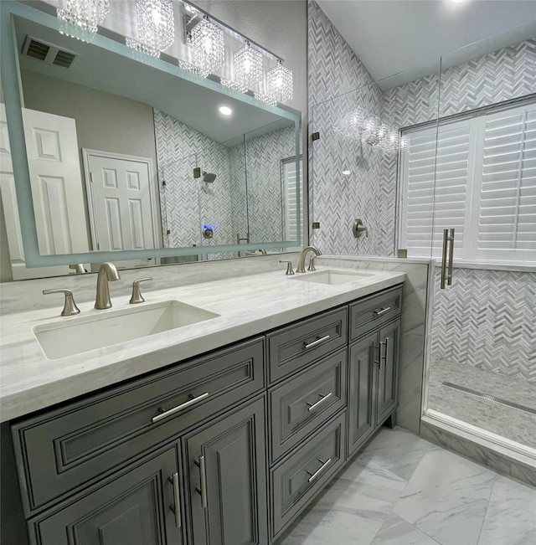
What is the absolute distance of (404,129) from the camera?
2.30 meters

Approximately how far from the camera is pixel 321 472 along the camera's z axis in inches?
47.5

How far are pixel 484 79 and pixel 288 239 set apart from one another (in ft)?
6.42

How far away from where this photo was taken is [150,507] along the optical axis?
27.1 inches

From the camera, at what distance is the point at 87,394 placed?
1.94 ft

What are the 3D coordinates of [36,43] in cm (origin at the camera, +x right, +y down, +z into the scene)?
(-79, -78, 100)

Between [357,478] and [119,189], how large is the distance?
68.1 inches

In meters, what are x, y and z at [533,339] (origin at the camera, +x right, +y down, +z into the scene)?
(1.95, 0.49, 2.16)

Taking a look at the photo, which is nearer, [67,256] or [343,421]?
[67,256]

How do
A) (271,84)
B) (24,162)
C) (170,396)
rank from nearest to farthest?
1. (170,396)
2. (24,162)
3. (271,84)

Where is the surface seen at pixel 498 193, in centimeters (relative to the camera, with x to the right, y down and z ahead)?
(177, -60, 225)

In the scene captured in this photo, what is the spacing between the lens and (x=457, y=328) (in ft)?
8.16

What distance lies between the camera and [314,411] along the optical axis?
113 centimetres

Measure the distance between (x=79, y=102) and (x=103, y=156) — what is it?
0.20 metres

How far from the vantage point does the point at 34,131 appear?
1008 mm

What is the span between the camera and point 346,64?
2.33 m

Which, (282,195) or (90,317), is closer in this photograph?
(90,317)

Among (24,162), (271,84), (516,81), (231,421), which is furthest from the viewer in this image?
(516,81)

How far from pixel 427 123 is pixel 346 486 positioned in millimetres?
2471

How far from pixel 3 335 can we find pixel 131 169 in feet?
2.50

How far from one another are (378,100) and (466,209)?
114cm

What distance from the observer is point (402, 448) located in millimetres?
1630

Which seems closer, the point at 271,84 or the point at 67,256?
the point at 67,256
